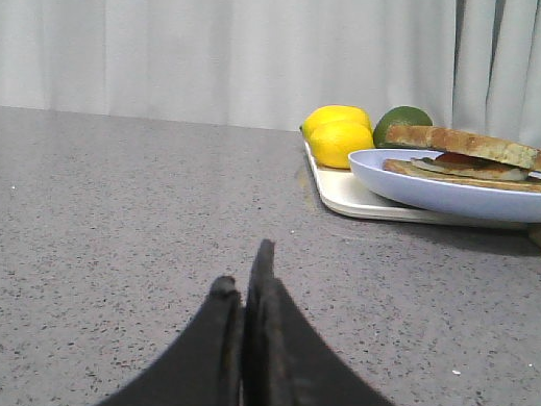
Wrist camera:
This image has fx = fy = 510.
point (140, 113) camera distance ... 77.4cm
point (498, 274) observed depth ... 38.0cm
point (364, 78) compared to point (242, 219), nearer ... point (242, 219)
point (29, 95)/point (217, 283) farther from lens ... point (29, 95)
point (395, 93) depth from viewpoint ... 78.2cm
